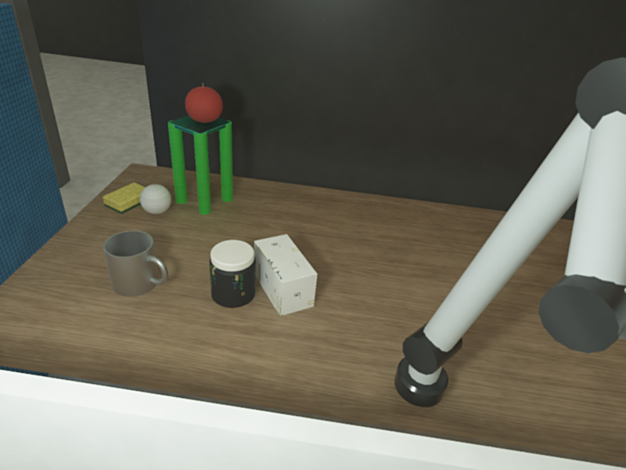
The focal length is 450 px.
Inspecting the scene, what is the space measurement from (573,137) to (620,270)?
0.406ft

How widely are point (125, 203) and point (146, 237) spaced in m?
0.240

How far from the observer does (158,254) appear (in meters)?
0.908

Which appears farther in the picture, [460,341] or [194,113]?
[194,113]

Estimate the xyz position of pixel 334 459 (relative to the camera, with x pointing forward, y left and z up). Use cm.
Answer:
(35.1, -1.7, -17.4)

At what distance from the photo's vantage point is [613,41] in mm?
1087

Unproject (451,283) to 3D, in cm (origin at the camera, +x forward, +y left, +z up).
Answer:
(91.1, -27.7, -9.7)

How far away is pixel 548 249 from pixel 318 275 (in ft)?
1.815

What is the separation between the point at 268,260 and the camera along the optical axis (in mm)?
797

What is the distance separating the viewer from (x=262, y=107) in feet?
4.192

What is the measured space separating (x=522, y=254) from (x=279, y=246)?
0.454 meters

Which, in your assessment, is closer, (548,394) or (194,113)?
(548,394)

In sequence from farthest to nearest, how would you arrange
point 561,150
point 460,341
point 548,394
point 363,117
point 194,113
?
point 363,117
point 194,113
point 548,394
point 460,341
point 561,150

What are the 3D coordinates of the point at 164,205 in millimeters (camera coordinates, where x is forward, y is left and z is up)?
(1003, 328, 65)

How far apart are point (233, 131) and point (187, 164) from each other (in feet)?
0.637

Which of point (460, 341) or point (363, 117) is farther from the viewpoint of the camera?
point (363, 117)

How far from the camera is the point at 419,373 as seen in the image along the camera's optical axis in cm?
64.9

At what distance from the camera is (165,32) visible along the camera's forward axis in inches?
47.11

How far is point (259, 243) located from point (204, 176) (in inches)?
9.90

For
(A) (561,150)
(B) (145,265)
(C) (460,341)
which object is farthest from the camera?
(B) (145,265)

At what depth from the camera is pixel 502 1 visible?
1.067m

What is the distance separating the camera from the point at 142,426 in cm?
35.8

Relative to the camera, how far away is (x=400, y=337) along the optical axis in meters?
0.776
